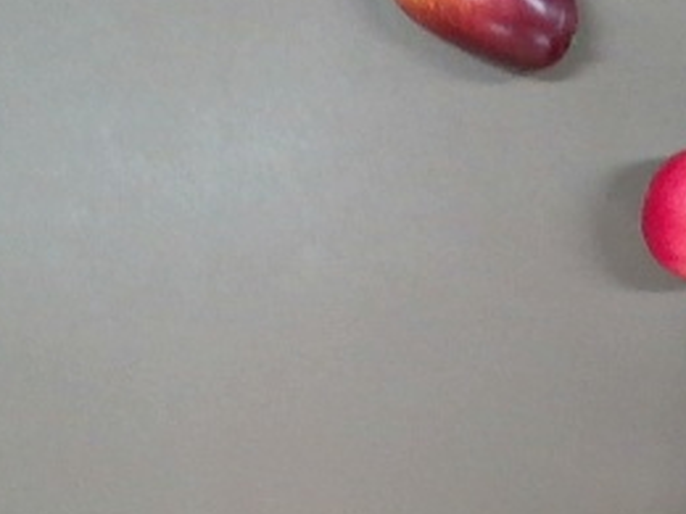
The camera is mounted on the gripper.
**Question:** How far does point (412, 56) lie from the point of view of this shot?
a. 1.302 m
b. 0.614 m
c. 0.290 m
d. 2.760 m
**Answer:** b

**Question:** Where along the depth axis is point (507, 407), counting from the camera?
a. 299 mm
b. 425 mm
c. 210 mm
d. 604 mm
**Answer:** d

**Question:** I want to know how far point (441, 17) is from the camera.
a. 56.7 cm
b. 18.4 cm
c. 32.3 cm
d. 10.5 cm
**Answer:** a

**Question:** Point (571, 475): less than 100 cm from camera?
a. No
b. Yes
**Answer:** b

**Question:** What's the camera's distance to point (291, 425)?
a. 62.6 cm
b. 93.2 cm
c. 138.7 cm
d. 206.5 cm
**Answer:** a

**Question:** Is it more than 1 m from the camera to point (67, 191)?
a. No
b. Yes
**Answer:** a

